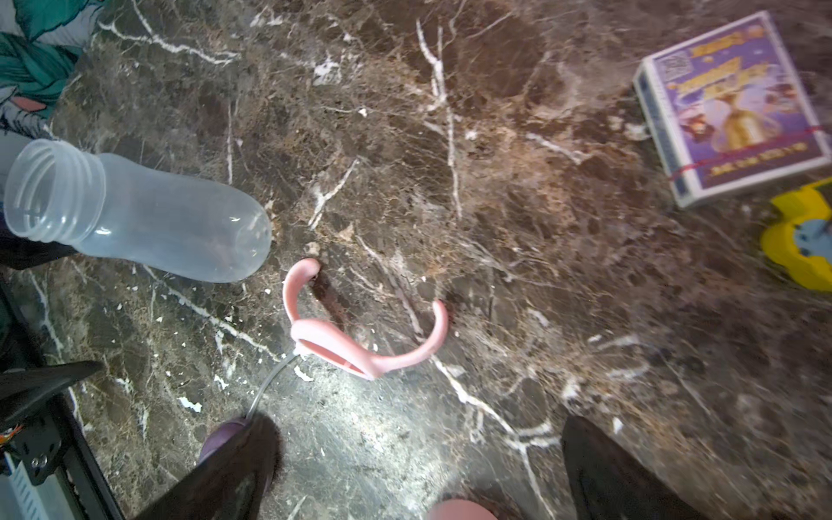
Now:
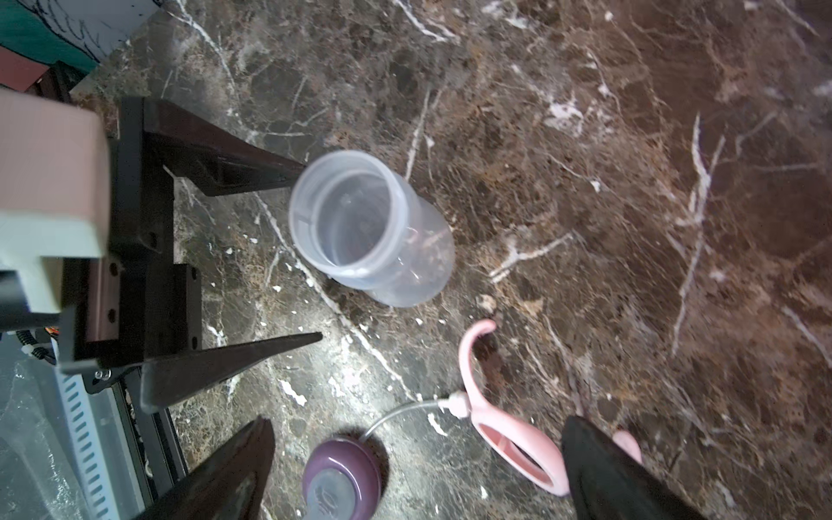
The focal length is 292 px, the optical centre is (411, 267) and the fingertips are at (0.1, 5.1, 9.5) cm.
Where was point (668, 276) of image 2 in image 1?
[436, 155]
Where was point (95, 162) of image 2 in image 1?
out of view
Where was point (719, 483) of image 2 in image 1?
[531, 309]
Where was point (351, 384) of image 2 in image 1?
[231, 372]
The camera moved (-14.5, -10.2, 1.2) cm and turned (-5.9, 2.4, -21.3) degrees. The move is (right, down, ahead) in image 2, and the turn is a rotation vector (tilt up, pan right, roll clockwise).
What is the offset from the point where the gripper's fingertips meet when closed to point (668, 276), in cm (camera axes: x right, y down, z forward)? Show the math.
Same point in image 1: (436, 155)
Lens distortion: small
With the camera's turn undone = (436, 155) rotated by (5.9, -2.4, 21.3) degrees = (471, 136)
Shift in x = 471 - 668 = -197 px
Pixels from centre = 471 - 411 = 60 px
Depth = (focal length * move right - pixels from centre * move ahead) / shift = (292 * (-14.5) - 60 * 1.2) / (-197) = (-4234 - 72) / (-197) = -4306 / (-197) = 21.9 cm
Right of the camera = (x - centre x) * depth / focal length = (668 - 411) * 21.9 / 292 = 19.3 cm
Down from the camera = (y - centre y) * depth / focal length = (276 - 267) * 21.9 / 292 = 0.7 cm
From the fingertips = (right, down, depth) - fingertips = (19.3, 0.7, 21.9) - (0.1, 5.1, 9.5) = (19.2, -4.4, 12.4) cm
If I closed now, would that point be between the fingertips? no
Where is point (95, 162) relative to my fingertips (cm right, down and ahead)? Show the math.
Same point in image 1: out of view, so can't triangulate
Depth ≈ 7.9 cm
Right of the camera = (x - centre x) * depth / focal length = (95 - 411) * 7.9 / 292 = -8.5 cm
Down from the camera = (y - centre y) * depth / focal length = (162 - 267) * 7.9 / 292 = -2.8 cm
From the fingertips = (right, down, depth) - fingertips = (-8.5, -2.8, 7.9) - (0.1, 5.1, 9.5) = (-8.6, -7.9, -1.6) cm
If I closed now, would that point be between the fingertips? no
